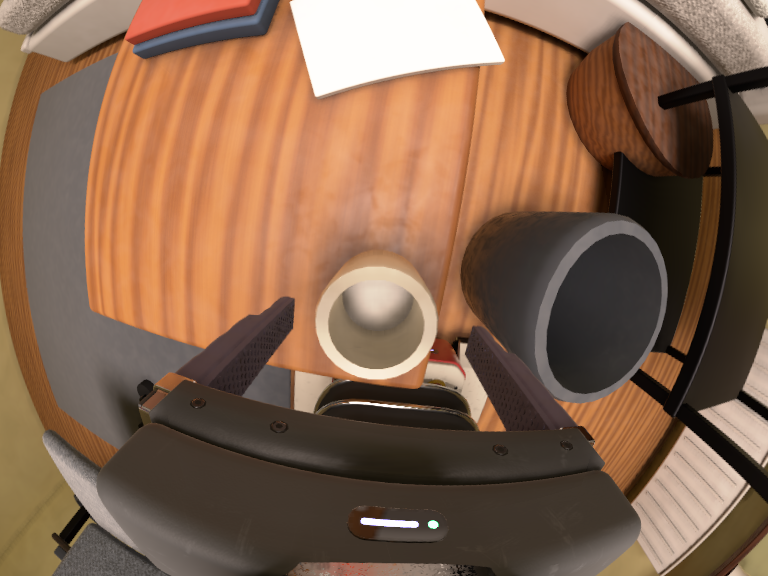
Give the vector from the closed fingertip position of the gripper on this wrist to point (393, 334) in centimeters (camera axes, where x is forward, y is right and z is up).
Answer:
(9.2, 1.1, -1.9)

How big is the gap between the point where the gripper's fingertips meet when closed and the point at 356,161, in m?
0.181

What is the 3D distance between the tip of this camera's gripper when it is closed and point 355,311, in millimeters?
110

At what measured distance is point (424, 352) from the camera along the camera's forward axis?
0.232m

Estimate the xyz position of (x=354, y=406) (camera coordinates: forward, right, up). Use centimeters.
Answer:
(48.7, -5.2, -21.0)

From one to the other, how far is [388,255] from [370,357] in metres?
0.095

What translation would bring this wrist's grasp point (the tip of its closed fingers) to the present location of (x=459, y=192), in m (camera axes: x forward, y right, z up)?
(0.087, 0.082, 0.130)

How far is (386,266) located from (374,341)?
102 millimetres

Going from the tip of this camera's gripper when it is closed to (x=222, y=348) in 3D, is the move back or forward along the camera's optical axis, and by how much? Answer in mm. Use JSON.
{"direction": "back", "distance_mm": 94}

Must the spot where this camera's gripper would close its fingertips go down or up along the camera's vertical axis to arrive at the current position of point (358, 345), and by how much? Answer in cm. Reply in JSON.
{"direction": "down", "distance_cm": 2.6}

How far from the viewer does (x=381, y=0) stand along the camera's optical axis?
22.3 centimetres

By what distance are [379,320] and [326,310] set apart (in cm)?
10.2

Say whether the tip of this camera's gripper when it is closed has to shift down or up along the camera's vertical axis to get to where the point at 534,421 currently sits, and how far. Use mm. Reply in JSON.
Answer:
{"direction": "down", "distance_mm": 28}

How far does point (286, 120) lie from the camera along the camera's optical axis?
0.272 m

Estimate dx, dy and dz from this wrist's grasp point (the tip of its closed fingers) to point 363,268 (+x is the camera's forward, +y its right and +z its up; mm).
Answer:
(9, -14, 43)

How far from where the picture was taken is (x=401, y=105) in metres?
0.269

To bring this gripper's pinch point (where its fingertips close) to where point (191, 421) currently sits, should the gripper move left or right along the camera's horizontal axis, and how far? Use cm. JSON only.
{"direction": "left", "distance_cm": 4.7}

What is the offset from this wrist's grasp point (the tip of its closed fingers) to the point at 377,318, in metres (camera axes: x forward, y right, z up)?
(0.108, -0.006, -0.004)

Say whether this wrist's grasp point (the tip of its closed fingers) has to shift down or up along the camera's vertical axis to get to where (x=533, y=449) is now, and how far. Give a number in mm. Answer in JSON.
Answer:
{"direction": "down", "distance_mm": 17}

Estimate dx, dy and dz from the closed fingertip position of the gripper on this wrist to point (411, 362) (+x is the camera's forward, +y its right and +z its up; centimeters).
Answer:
(2.8, 2.4, -3.3)
